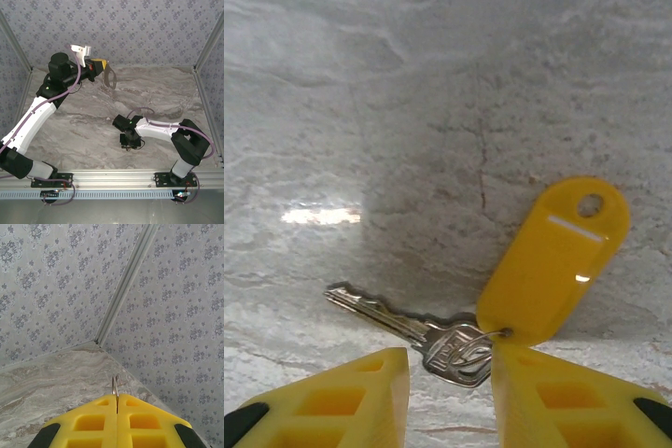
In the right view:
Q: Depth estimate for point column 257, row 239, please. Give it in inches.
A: About 3.6 in from the camera.
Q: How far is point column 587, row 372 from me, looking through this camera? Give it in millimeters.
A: Its depth is about 73 mm.
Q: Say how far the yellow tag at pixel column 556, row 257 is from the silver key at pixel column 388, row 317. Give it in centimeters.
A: They're about 4.8 cm apart.
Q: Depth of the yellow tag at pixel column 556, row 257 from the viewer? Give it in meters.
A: Roughly 0.085 m.
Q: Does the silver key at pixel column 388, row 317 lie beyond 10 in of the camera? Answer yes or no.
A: No
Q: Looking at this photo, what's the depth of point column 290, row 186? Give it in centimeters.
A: I'd say 8.5 cm.
